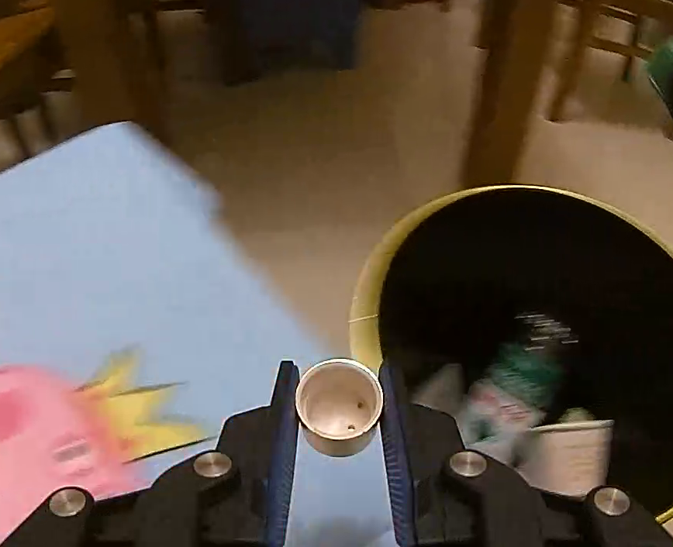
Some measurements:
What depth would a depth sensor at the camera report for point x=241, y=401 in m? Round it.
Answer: 0.19 meters
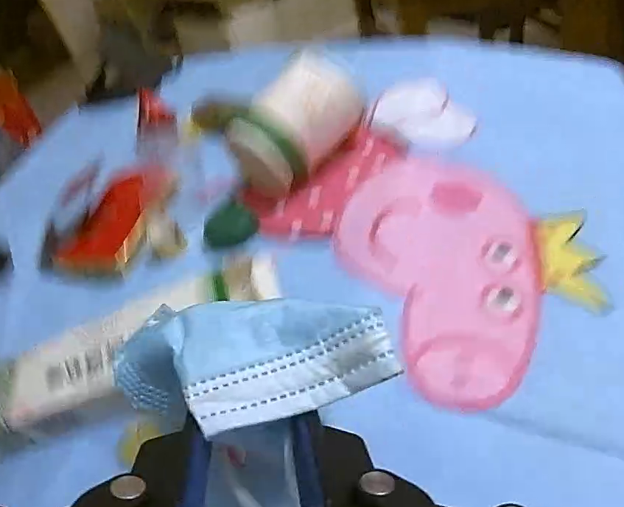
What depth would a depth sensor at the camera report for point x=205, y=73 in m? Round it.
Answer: 0.47 meters
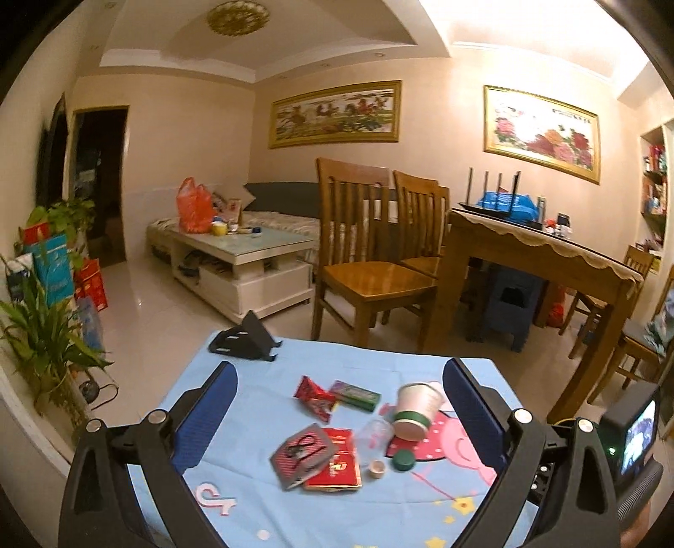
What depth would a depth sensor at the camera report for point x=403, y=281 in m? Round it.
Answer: 1.07 meters
